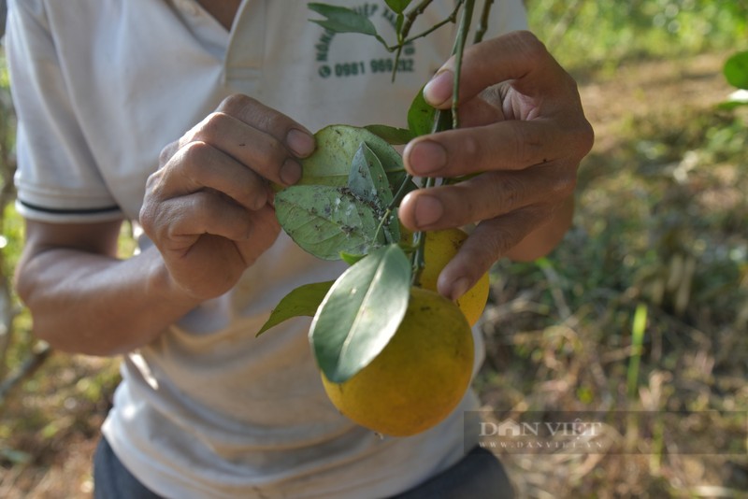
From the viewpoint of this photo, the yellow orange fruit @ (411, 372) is 50.1 centimeters away.
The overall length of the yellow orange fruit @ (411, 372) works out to 7.0 centimeters.
